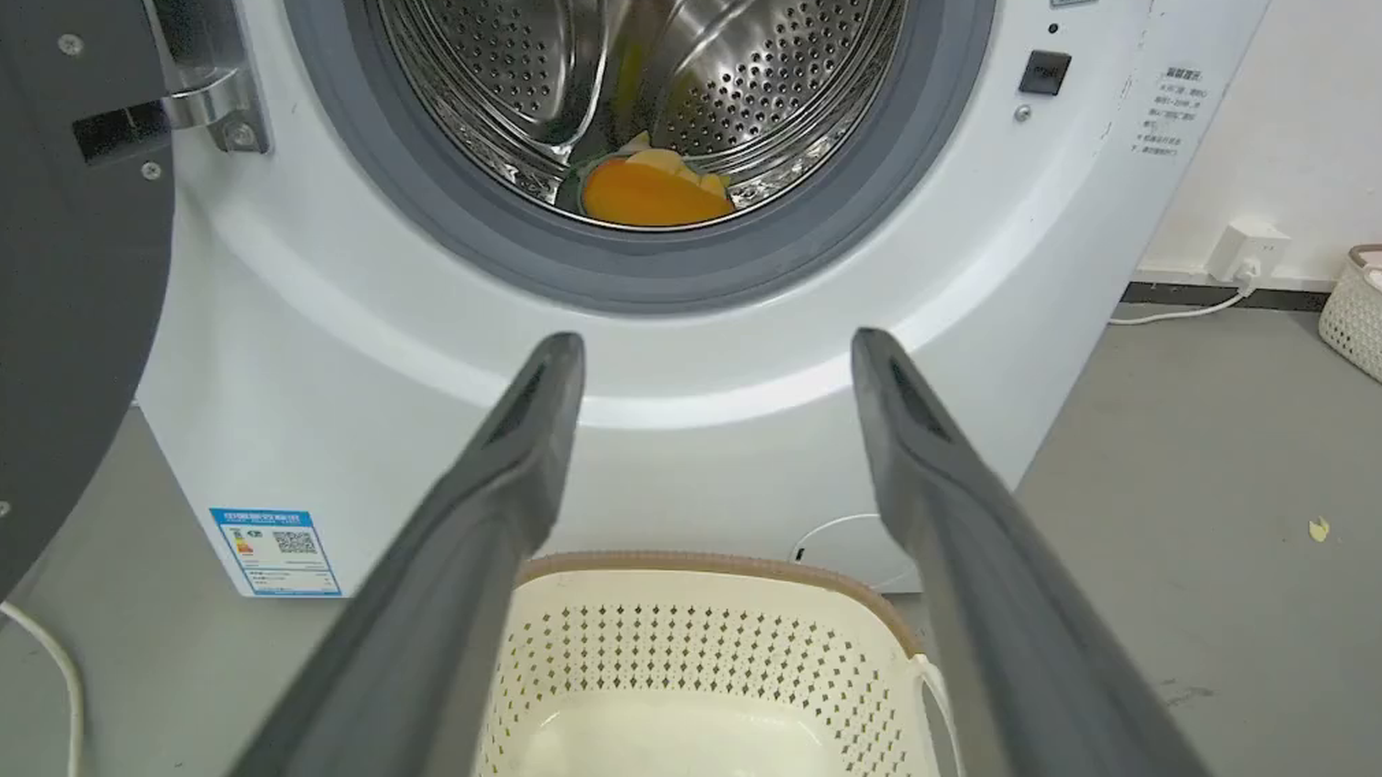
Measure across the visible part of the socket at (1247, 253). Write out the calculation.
Physical size ≈ 10.4 cm
Edge pixels: (1233, 282), (1263, 222)
Apparent size = √((1263 − 1233)² + (282 − 222)²) = 67 px
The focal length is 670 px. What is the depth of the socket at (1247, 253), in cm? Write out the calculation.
Distance = focal length × physical size ÷ apparent size = 670 × 10.4 ÷ 67 = 104.0 cm
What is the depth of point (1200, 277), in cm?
108.3
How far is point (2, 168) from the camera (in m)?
0.231
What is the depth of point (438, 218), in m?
0.368
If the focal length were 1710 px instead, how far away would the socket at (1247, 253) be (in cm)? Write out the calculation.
Distance = focal length × physical size ÷ apparent size = 1710 × 10.4 ÷ 67 = 265.4 cm
